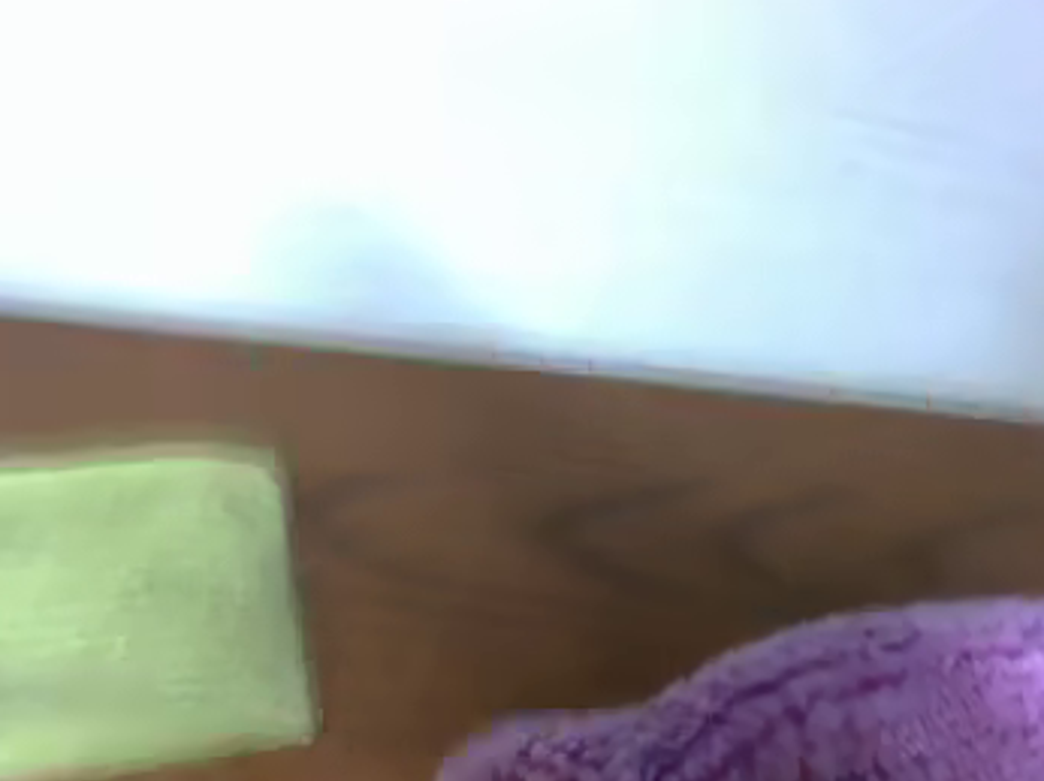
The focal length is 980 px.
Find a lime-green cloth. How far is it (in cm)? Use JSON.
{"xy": [49, 619], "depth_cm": 35.0}
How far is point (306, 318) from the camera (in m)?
0.500
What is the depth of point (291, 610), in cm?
39.1
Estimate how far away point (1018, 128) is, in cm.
48.3
